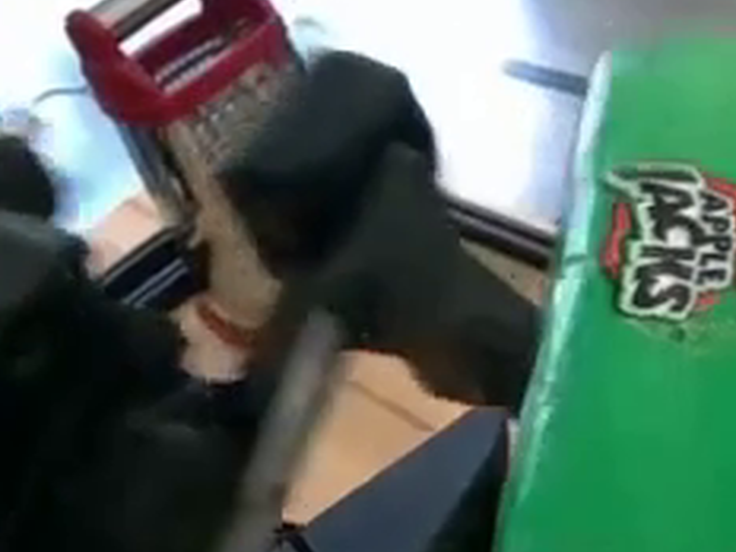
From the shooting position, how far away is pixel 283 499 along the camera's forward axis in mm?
198

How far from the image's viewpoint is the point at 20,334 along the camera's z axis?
0.15 meters

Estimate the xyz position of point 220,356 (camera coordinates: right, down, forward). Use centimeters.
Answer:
(-9.7, 5.6, 75.9)

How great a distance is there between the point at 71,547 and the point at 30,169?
0.06 metres

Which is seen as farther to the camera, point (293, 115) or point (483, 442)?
point (293, 115)

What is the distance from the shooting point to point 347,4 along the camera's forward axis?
10.879 ft

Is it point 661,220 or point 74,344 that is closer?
point 661,220

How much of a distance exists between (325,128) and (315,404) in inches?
2.05

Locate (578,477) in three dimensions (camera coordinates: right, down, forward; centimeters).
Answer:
(1.6, 1.5, 7.7)

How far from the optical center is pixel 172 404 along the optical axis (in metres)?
0.19

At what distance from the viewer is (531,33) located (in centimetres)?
275.7

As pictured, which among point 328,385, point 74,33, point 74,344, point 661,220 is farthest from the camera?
point 74,33

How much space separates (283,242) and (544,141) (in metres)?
2.20

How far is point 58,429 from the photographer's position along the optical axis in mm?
179

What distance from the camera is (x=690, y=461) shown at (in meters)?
0.07

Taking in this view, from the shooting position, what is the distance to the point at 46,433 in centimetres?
17.4

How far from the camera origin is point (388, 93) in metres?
0.20

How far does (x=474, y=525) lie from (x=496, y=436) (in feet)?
0.04

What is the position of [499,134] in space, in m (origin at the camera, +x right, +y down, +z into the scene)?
(0.314, -0.333, 2.434)

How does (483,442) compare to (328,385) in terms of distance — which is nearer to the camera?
(483,442)

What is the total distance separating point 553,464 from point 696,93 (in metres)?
0.04

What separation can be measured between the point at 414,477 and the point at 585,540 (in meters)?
0.02

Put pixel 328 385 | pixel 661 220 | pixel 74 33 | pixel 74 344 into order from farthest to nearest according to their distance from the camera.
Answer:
pixel 74 33 > pixel 328 385 > pixel 74 344 > pixel 661 220
